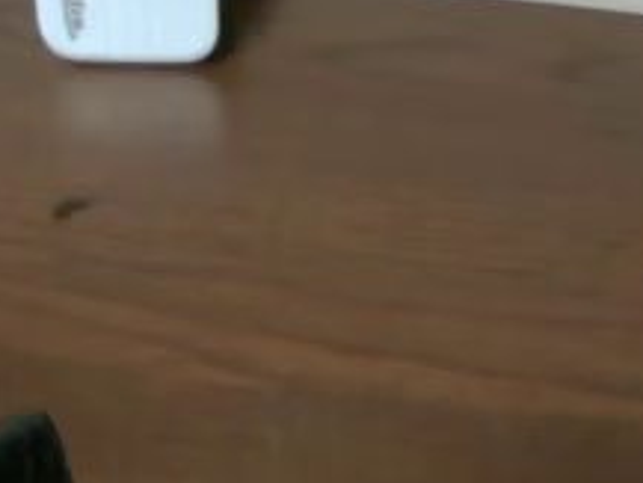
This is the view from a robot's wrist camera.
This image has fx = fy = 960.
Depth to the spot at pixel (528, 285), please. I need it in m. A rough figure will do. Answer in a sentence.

The camera is separated from the spot at pixel (528, 285) by 0.37 m.

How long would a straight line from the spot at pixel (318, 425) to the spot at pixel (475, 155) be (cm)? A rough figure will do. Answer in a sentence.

A string stretched from the spot at pixel (318, 425) to the spot at pixel (475, 155) would measure 17 cm.

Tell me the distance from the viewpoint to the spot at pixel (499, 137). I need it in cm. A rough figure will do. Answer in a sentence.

Measured from the camera, the spot at pixel (499, 137) is 45 cm away.

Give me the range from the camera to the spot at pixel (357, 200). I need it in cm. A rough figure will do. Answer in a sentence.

Relative to the camera, the spot at pixel (357, 200) sits at a depth of 42 cm.

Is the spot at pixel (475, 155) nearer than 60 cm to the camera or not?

yes

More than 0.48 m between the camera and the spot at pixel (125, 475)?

no

